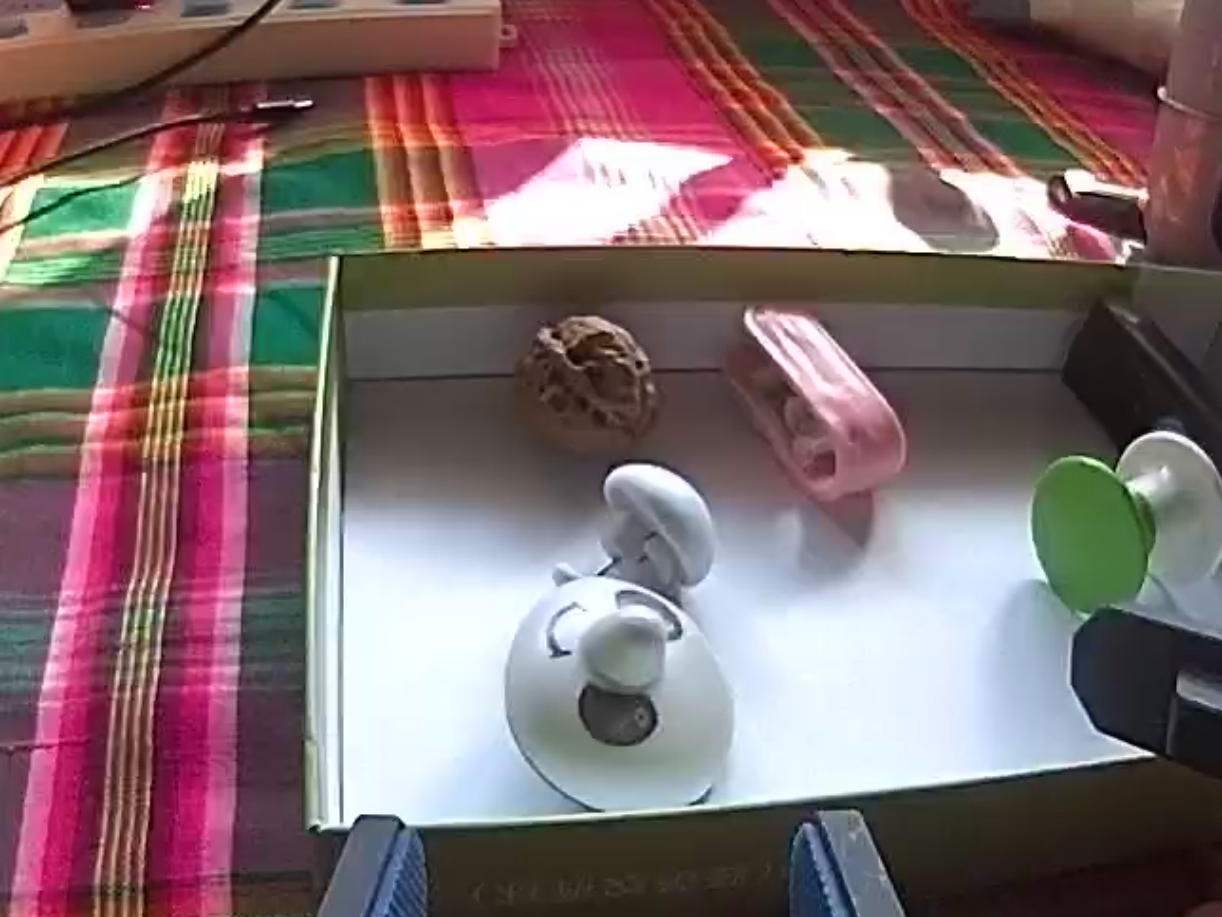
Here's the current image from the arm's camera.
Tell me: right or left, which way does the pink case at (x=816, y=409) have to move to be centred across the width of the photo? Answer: left
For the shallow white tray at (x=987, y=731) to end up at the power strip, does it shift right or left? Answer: left
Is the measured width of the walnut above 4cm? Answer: No.
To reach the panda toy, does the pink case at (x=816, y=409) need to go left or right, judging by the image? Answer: left
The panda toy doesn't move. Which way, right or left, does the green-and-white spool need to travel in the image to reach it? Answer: left
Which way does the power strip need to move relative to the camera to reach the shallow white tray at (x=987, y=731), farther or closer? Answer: closer
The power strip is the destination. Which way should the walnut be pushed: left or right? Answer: left
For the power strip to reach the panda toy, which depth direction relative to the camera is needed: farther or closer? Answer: closer
